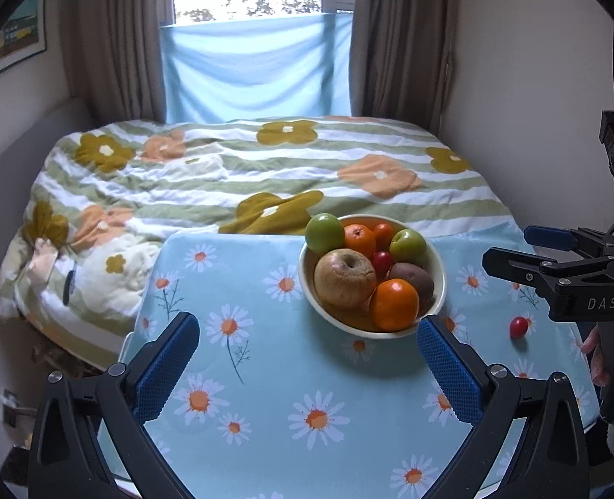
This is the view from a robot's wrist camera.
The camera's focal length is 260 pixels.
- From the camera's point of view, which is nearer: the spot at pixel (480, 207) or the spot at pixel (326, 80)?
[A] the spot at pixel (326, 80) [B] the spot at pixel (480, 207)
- B
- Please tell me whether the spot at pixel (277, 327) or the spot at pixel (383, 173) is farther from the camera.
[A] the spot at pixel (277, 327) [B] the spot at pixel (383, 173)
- B
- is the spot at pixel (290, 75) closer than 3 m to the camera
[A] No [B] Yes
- B
